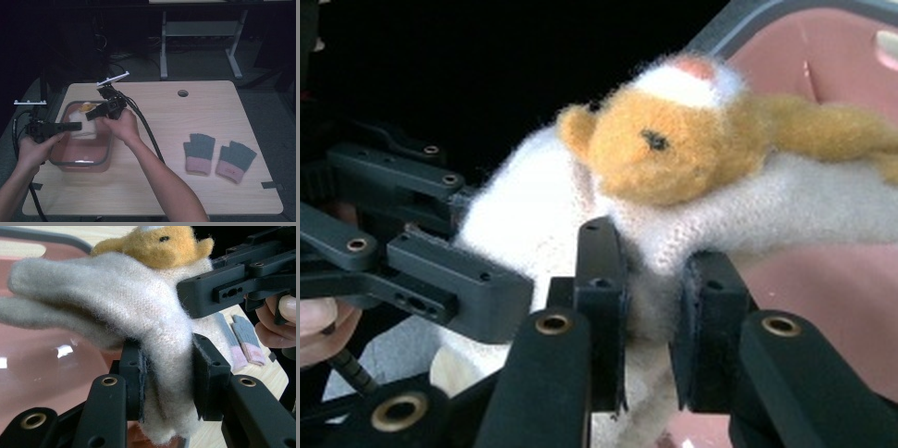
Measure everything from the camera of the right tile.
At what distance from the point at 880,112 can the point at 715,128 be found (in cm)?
23.0

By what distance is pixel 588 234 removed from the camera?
9.4 centimetres

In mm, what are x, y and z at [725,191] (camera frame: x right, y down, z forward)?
(27, -7, 98)

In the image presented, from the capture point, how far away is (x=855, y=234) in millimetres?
100

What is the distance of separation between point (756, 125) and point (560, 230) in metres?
0.050

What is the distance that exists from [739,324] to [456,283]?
0.078 meters

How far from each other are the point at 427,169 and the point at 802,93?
246 mm

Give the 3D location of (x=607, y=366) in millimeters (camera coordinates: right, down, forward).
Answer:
(1, 24, 76)

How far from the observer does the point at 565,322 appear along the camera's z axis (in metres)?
0.068

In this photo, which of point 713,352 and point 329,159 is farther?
point 329,159

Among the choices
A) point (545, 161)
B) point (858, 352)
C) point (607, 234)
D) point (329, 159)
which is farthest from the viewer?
point (858, 352)

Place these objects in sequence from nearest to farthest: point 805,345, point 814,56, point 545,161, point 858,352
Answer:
point 805,345 < point 545,161 < point 858,352 < point 814,56

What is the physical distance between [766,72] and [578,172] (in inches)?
8.31

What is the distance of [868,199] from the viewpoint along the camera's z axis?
99mm

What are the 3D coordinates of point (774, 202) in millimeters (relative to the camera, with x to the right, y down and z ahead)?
(38, -4, 97)

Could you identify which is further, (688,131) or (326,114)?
(326,114)

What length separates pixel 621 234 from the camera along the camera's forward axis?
0.098 m

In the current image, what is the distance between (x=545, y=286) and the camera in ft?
0.379

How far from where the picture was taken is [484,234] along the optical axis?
4.79 inches

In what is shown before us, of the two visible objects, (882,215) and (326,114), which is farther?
(326,114)

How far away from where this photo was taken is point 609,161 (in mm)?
101

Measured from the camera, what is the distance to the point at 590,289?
0.073m

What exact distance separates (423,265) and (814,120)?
105mm
